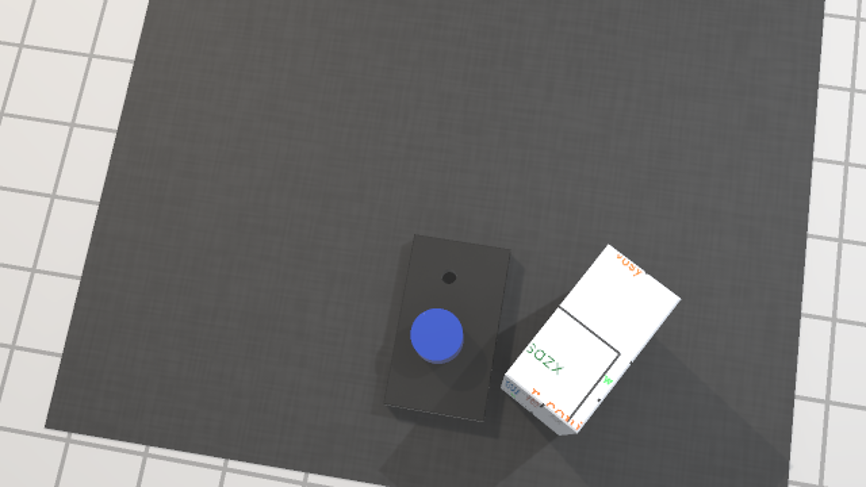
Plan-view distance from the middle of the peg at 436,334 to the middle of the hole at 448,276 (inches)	1.1 inches
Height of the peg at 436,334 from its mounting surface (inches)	0.7 inches
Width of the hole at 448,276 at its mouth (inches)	0.3 inches
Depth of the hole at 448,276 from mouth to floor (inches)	0.3 inches
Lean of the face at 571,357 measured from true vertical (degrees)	90°
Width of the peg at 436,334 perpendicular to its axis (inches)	0.9 inches
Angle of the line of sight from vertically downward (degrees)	13°
